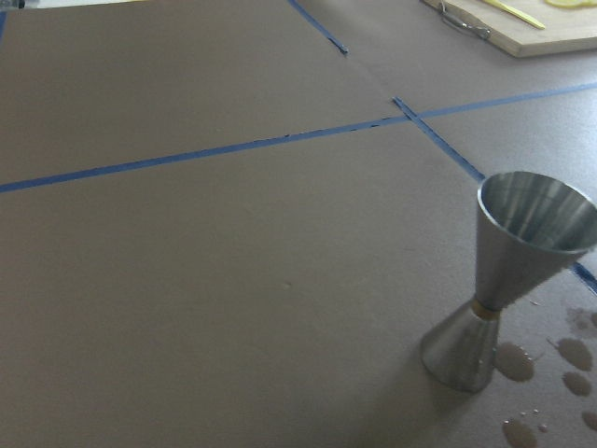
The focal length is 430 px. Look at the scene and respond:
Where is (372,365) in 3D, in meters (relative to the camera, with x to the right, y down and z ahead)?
(0.042, 0.079, 0.248)

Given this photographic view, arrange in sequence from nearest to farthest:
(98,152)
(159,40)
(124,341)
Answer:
(124,341) → (98,152) → (159,40)

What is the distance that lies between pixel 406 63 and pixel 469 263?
0.322m

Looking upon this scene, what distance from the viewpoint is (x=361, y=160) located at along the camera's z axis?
1.270 ft

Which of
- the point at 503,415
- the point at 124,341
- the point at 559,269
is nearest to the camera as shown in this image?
the point at 559,269

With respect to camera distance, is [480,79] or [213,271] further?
[480,79]

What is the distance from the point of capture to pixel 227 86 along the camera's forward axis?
470 millimetres

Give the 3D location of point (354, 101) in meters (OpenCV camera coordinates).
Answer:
(0.058, -0.133, 0.460)

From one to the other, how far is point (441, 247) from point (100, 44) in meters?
0.473

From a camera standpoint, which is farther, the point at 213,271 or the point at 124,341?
the point at 213,271

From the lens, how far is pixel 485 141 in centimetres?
41.8

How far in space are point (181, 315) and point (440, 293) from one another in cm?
16.7

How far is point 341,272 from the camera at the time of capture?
29.5cm

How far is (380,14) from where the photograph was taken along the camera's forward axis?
650mm

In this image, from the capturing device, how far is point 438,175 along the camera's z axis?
0.376 meters

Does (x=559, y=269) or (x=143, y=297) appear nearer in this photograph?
(x=559, y=269)

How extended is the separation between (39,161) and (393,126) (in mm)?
321

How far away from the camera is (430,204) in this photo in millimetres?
348

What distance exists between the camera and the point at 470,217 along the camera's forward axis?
13.37 inches

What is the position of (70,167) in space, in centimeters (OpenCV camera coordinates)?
(-19.0, -4.9, 36.1)

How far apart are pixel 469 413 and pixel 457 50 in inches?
19.15

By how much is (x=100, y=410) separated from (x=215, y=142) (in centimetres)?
24.4

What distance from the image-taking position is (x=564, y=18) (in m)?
0.634
